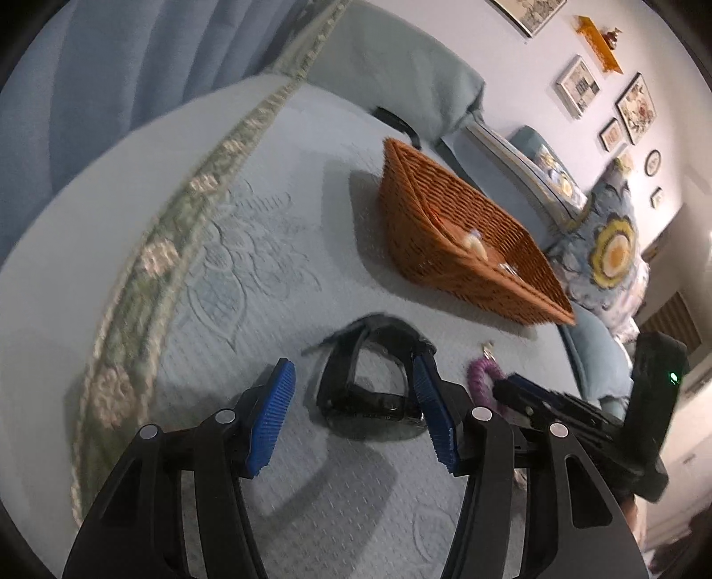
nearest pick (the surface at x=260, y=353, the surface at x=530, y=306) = surface at x=260, y=353
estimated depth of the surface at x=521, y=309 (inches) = 10.0
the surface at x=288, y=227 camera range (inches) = 7.7
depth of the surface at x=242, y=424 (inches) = 2.8
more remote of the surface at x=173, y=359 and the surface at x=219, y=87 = surface at x=219, y=87
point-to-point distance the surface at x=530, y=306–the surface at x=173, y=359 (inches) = 11.4
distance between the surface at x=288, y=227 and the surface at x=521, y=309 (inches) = 9.5
